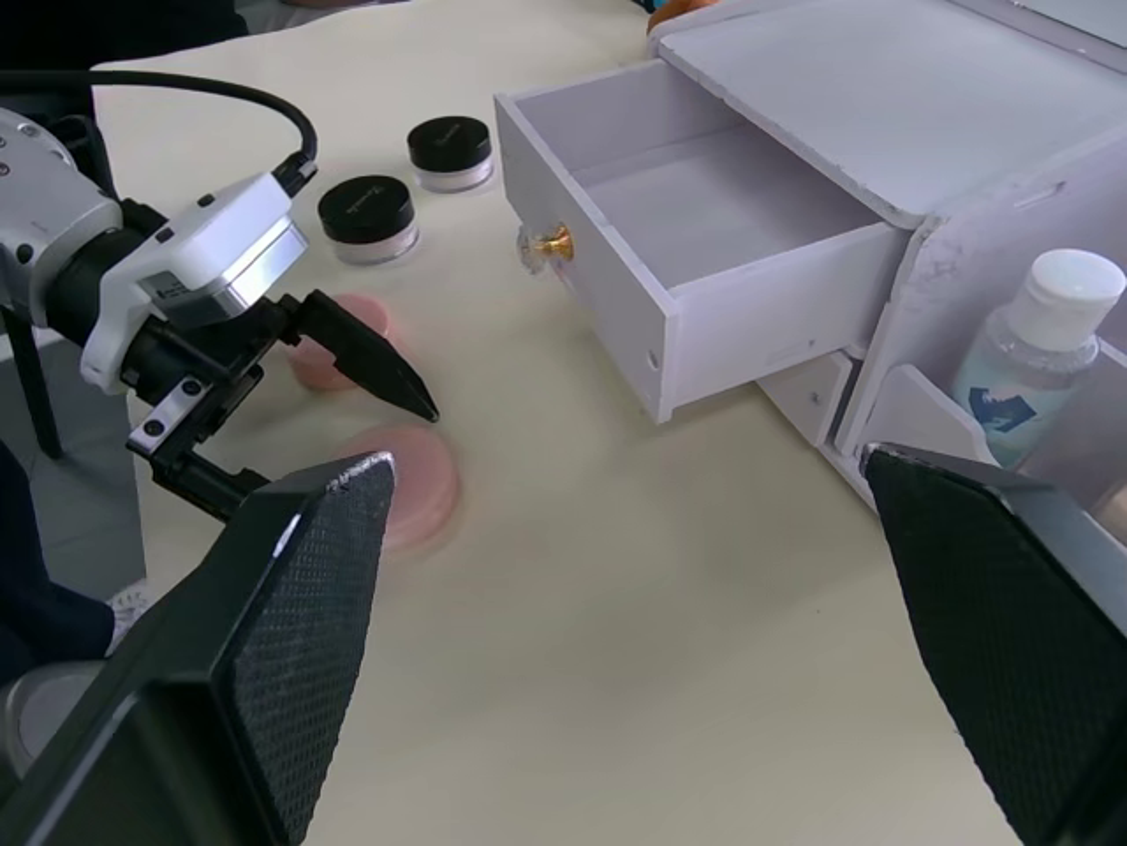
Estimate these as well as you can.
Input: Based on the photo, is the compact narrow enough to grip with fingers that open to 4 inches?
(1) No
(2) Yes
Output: (2) Yes
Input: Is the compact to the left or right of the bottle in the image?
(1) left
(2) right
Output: (1) left
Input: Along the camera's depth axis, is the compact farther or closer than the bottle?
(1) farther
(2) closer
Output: (1) farther
